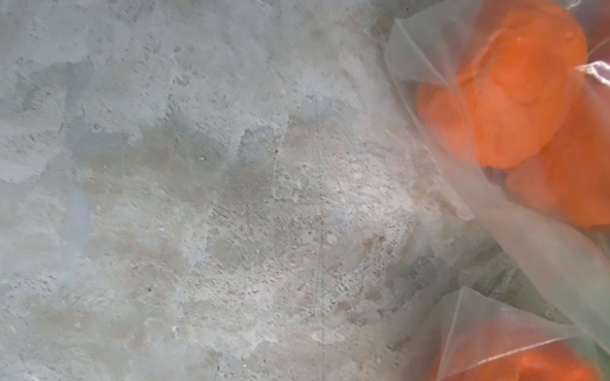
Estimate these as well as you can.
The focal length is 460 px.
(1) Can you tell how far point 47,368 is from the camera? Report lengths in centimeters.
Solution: 17.5 centimeters.
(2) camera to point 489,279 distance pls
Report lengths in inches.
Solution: 9.7 inches.
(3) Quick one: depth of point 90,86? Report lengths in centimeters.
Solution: 18.8 centimeters.
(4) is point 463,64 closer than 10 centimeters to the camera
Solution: No.
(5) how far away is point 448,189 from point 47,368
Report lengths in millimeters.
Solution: 202 millimeters.
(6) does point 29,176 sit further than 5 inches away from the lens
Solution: Yes.
